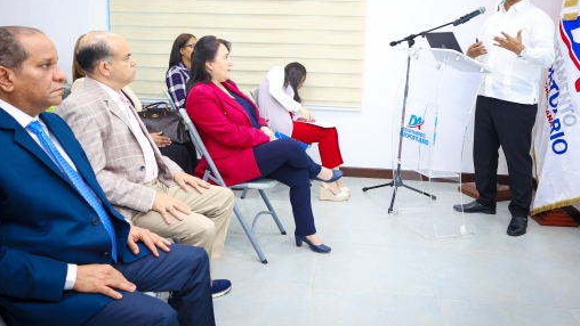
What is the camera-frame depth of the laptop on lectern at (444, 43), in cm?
315.4
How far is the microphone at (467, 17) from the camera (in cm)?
308.4
